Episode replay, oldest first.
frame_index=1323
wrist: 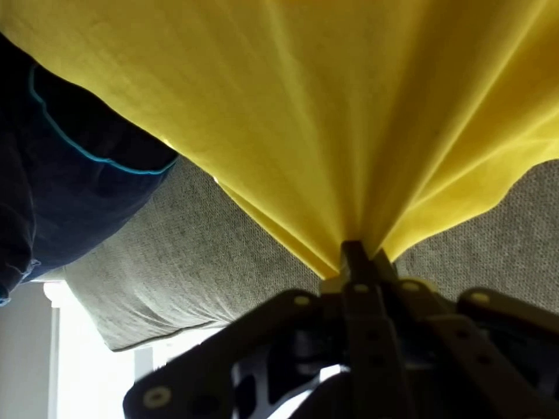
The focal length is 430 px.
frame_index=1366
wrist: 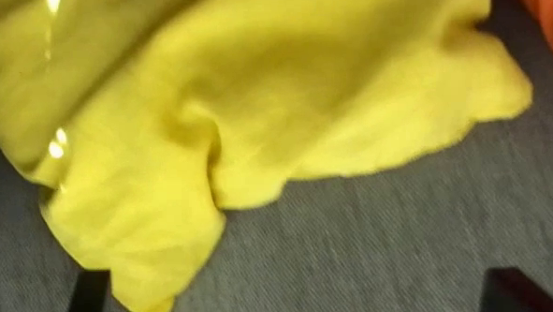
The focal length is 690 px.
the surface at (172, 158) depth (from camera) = 45 cm
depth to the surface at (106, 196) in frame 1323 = 41 cm
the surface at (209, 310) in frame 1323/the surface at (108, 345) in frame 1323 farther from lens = the surface at (108, 345) in frame 1323
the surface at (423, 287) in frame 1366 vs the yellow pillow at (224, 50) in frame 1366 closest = the yellow pillow at (224, 50) in frame 1366
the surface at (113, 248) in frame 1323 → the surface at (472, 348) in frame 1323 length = 61 cm
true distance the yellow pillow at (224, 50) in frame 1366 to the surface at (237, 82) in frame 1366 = 2 cm
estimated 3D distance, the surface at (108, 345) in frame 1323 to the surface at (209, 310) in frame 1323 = 40 cm
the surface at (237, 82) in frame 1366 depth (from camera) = 44 cm
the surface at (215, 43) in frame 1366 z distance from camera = 43 cm
